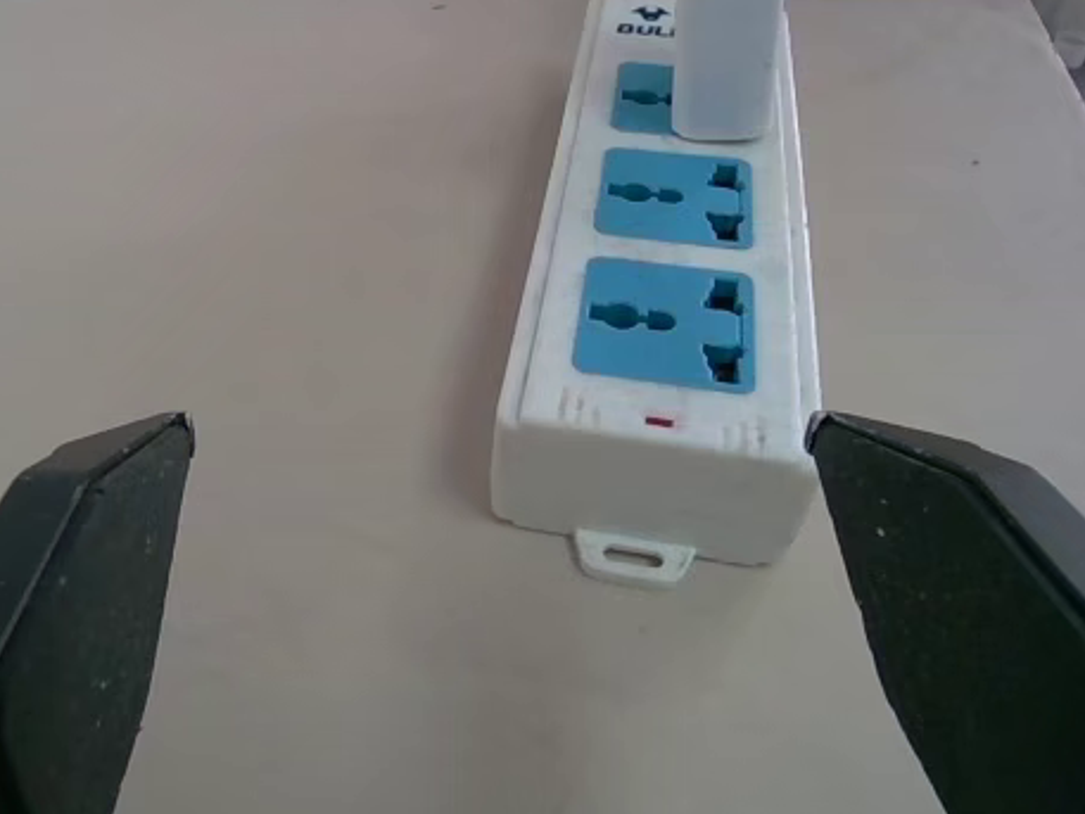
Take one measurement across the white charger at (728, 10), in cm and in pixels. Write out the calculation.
True size ≈ 2.1 cm
Edge pixels: (675, 9), (782, 13)
Size in the image = √((782 - 675)² + (13 - 9)²) = 107 px
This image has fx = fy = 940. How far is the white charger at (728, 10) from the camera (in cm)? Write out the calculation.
Depth = focal length · true size / size in the image = 940 · 2.1 / 107 = 18.4 cm
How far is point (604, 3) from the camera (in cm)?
25.5
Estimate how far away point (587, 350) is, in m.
0.169
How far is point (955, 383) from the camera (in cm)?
21.4
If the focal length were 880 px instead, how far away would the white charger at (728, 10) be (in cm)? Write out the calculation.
Depth = focal length · true size / size in the image = 880 · 2.1 / 107 = 17.3 cm
